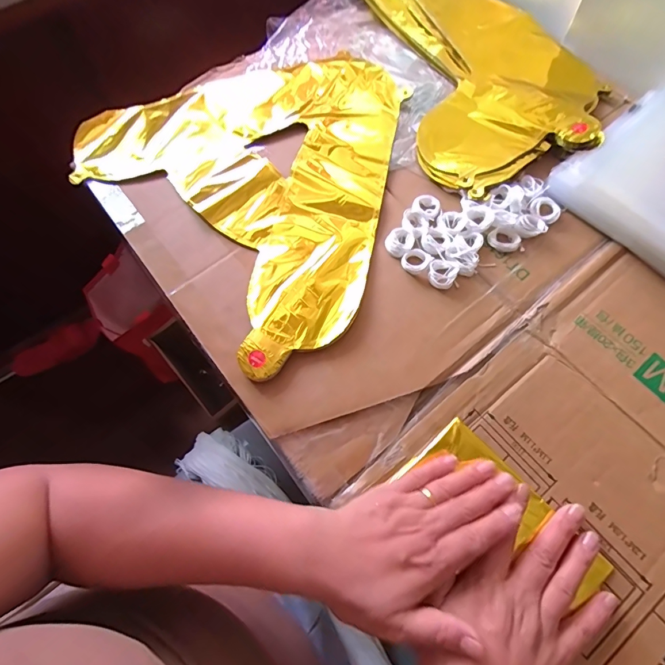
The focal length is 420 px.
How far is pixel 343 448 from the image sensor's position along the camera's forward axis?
355 millimetres

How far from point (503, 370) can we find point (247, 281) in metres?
0.254

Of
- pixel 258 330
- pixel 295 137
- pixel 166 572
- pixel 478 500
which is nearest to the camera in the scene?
pixel 166 572

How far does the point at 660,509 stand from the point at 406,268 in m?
0.283

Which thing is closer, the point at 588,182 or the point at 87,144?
the point at 588,182

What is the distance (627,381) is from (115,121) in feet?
2.032

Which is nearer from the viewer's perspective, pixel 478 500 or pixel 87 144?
pixel 478 500

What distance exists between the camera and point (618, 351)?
37.2cm

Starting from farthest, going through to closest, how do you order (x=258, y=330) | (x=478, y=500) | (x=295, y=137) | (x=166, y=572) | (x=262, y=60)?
(x=262, y=60)
(x=295, y=137)
(x=258, y=330)
(x=478, y=500)
(x=166, y=572)

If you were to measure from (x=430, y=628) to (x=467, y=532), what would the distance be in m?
0.065

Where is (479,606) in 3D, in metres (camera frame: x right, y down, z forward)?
(0.100, 0.186, 0.281)

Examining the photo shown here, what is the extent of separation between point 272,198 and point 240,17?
757 mm

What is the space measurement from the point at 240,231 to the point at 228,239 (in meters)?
0.016

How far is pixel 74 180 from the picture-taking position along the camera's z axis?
47.4 centimetres

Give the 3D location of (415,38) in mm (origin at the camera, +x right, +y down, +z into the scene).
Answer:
(110, -392, 554)

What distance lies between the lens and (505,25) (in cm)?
56.2

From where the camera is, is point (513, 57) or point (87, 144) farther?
point (513, 57)

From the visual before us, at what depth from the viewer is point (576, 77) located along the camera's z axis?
53.4 centimetres

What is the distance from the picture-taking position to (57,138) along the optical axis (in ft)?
2.269

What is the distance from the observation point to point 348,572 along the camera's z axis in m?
0.273

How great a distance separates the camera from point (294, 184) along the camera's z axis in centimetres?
45.2

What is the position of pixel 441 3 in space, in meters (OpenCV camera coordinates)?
(0.153, -0.461, 0.582)

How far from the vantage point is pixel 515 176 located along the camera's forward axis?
17.35 inches
